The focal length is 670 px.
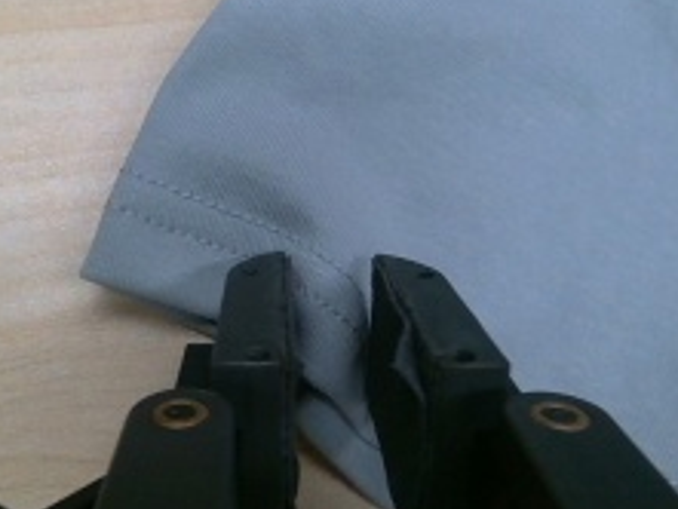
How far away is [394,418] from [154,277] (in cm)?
4.0

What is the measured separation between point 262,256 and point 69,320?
0.037 m

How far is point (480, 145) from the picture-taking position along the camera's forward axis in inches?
4.44

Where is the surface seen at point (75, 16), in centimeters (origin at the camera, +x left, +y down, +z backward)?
(5.0, -4.5, -12.2)

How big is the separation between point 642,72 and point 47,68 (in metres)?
0.107

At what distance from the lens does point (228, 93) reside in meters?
0.103

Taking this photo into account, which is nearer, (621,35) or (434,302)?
(434,302)

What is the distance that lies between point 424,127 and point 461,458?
57 mm

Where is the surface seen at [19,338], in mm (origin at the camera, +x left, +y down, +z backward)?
(53, 14, -105)

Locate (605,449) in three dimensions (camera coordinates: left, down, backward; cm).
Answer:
(-2.5, 1.9, -6.6)

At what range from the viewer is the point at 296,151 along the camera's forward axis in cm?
10.4

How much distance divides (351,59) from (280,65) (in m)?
0.012

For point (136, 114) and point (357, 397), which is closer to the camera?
point (357, 397)

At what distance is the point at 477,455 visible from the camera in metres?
0.074

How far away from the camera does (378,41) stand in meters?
0.111

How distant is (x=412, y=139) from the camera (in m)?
0.111

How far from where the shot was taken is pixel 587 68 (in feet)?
0.401

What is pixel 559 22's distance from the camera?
4.85 inches

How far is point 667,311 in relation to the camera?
11.1 cm
